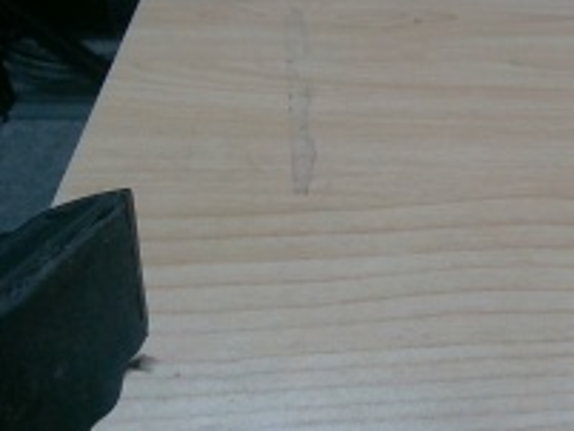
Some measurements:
How far apart are the spot at column 52, row 35 and the spot at column 504, row 229 in real space, point to point (cm)? Just the number. 123.6
I want to know how far the spot at column 346, row 204 is from the camera. In cm, please. Just the number. 20.8
the spot at column 172, row 418 or the spot at column 552, row 184 nearer to camera spot at column 172, row 418
Is it the spot at column 52, row 35 or the spot at column 484, row 218 that's farther from the camera? spot at column 52, row 35
what depth is the spot at column 426, row 118 at
In cm, please. Just the number. 24.5
Camera-to-spot at column 504, row 229 range (cm)? Just the number. 19.5
